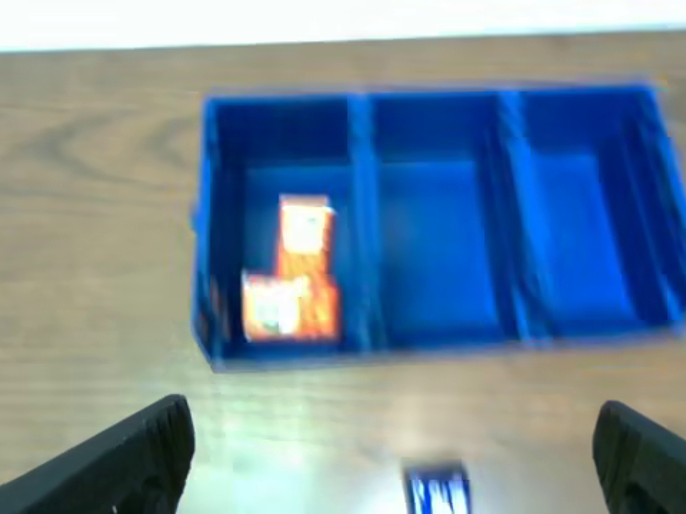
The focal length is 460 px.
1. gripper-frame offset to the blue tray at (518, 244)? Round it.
3 inches to the right; 2 inches down; 8 inches forward
